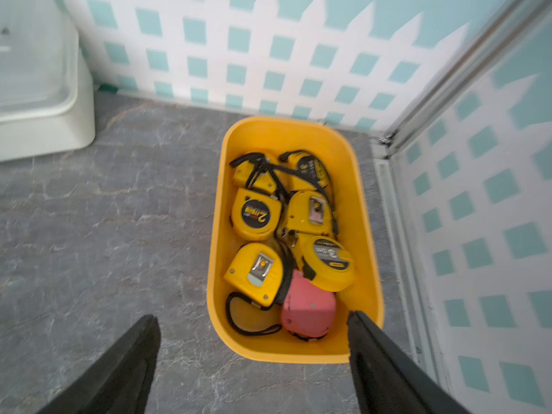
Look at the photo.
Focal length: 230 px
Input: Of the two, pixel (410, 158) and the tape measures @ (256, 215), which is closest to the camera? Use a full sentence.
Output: Out of pixel (410, 158) and the tape measures @ (256, 215), closest to the camera is the tape measures @ (256, 215).
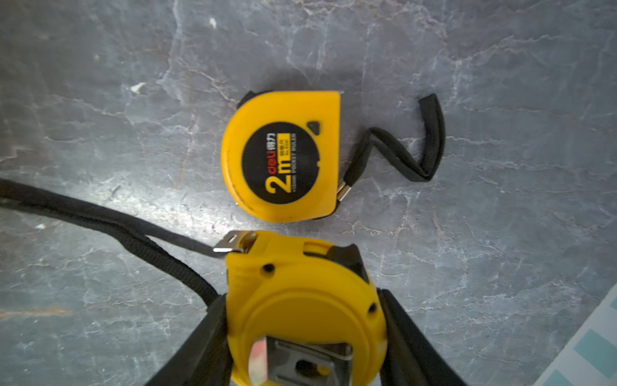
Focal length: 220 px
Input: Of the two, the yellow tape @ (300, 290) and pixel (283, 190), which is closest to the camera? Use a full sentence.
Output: Out of the yellow tape @ (300, 290) and pixel (283, 190), closest to the camera is the yellow tape @ (300, 290).
